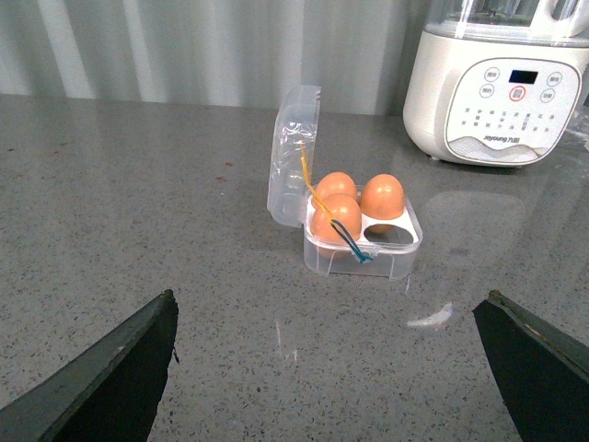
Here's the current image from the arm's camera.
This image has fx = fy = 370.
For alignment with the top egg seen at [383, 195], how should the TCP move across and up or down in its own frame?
Right by 72 millimetres / down by 72 millimetres
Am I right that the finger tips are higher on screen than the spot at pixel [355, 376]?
Yes
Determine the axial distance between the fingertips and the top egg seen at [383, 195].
Approx. 224 millimetres
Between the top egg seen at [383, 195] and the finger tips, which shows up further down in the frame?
The finger tips
